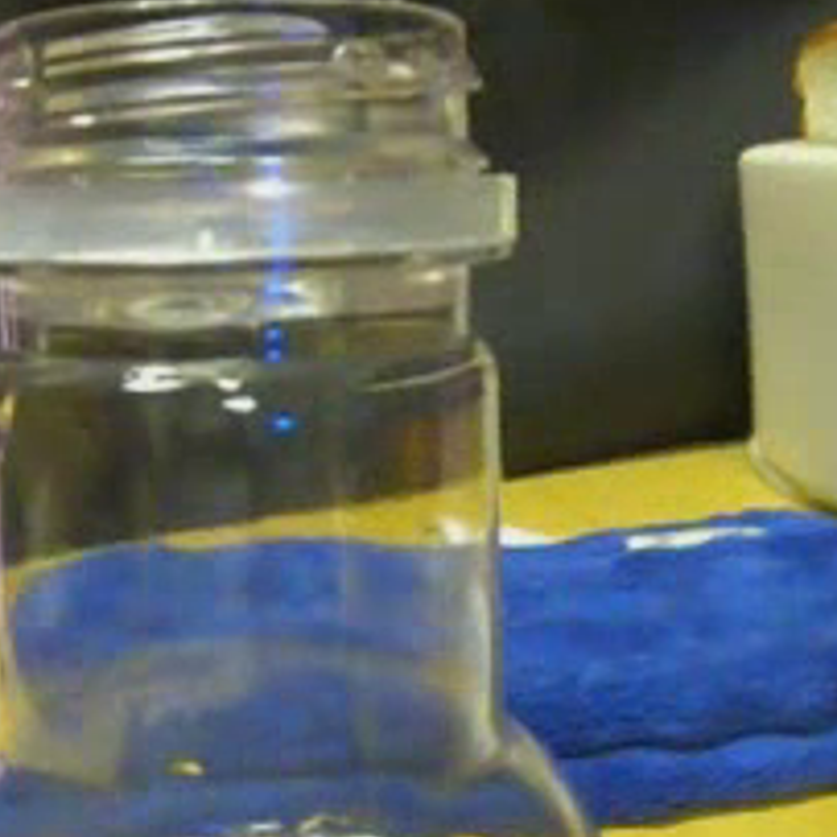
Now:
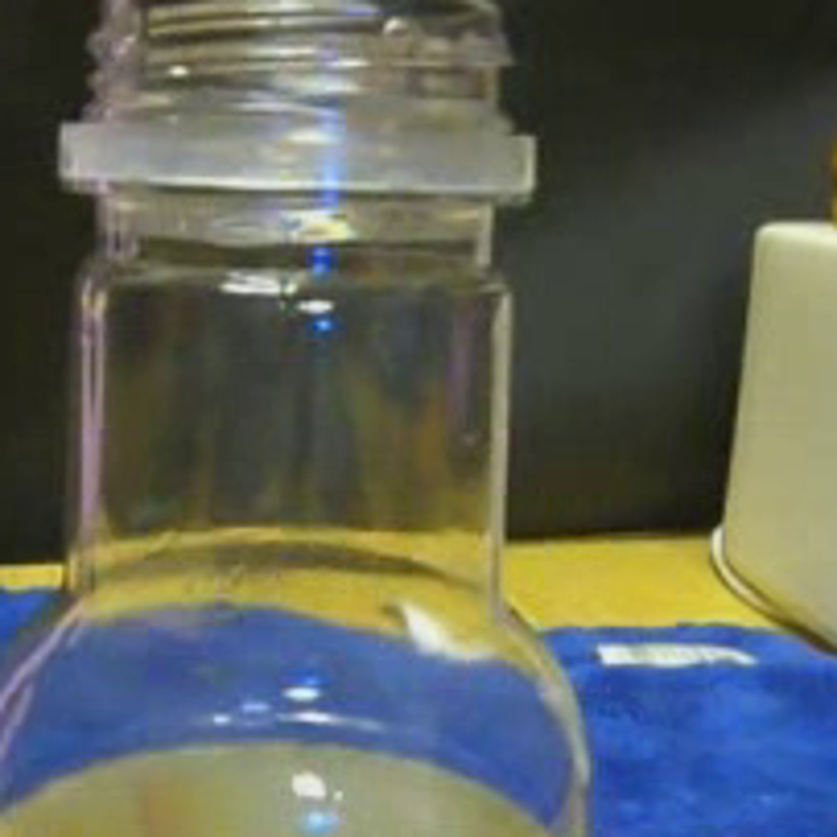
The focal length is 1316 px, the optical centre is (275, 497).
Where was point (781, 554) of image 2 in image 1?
[801, 443]
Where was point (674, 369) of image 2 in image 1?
[693, 290]
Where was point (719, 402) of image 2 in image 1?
[734, 314]
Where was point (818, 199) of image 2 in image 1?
[788, 121]
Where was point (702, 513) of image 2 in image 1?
[739, 418]
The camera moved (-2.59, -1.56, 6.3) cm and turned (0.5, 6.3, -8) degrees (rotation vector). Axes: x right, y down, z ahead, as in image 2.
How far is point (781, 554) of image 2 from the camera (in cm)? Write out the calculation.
In image 1: (801, 443)
Lens distortion: too large to triangulate
Depth ~ 45.2 cm
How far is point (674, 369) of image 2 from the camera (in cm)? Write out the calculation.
In image 1: (693, 290)
Lens distortion: too large to triangulate
Depth ~ 52.5 cm
